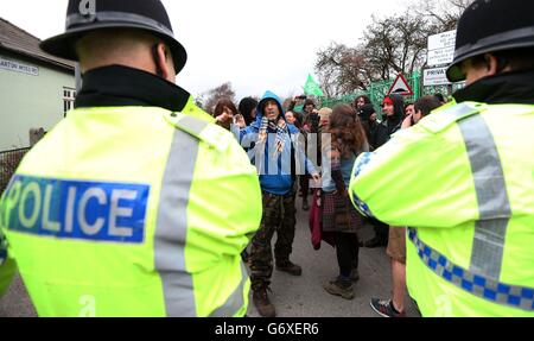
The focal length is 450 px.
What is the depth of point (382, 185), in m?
1.862
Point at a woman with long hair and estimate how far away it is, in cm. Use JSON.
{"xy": [339, 197], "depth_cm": 368.7}
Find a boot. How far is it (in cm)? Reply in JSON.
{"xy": [339, 288], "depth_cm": 376.8}
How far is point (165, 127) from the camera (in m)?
1.683
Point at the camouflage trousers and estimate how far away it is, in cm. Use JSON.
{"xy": [265, 235], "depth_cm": 364.8}
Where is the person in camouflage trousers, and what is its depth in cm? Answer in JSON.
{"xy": [275, 194], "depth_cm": 376.3}
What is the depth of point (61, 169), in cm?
164.3
